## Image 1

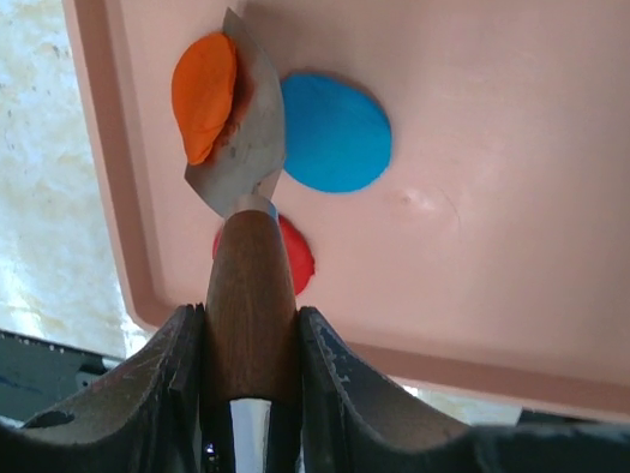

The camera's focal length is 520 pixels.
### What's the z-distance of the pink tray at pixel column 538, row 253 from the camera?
about 0.282 m

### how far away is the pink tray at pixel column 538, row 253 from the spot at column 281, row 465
about 0.219 m

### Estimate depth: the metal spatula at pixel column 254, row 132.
about 0.215 m

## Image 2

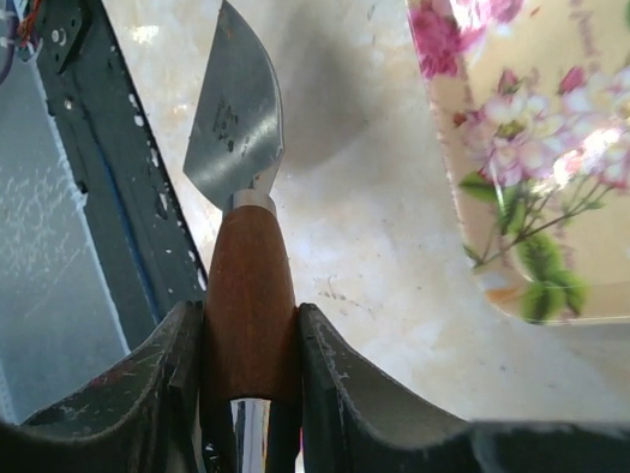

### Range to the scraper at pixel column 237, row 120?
about 0.227 m

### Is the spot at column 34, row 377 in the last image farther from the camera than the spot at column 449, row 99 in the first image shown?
yes

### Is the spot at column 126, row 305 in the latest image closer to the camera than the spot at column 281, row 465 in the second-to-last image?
no

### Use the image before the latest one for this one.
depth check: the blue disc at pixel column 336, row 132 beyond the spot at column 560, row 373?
no

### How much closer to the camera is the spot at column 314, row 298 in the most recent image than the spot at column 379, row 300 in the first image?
0.045 m

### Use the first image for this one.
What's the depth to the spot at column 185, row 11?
about 0.252 m

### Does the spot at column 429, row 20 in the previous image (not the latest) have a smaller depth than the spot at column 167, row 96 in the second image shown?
yes

